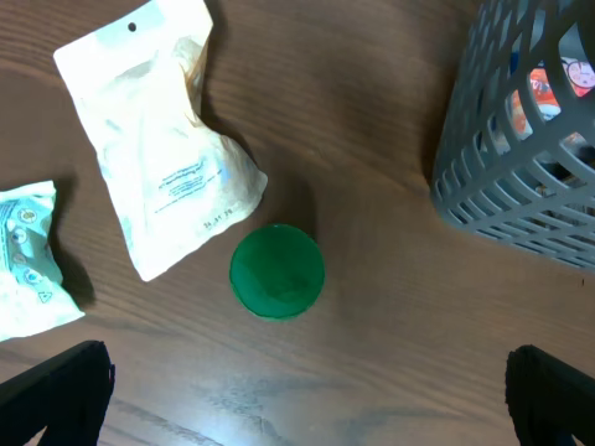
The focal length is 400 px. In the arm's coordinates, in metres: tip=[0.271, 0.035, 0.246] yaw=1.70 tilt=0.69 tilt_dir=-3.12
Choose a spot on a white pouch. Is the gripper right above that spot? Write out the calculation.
White pouch: at (22, 304)
Going straight down, the gripper lands at: (281, 331)
Offset right in the image ≈ -0.193 m
Offset up in the image ≈ 0.019 m
Image right, in the arm's axes = (cos(yaw), sin(yaw)) = (cos(1.70), sin(1.70)) = (-0.129, 0.992)
Image up, in the arm's axes = (-sin(yaw), cos(yaw)) = (-0.992, -0.129)
Move = offset right · image right + offset up · image up = -0.193 · (-0.129, 0.992) + 0.019 · (-0.992, -0.129) = (0.006, -0.194) m
Goal = tip + move = (0.271, 0.035) + (0.006, -0.194) = (0.277, -0.159) m
Distance to move = √(0.006² + (-0.194)²) = 0.194 m
Lined up (within 0.02 m)? 0.194 ≥ 0.02, so no
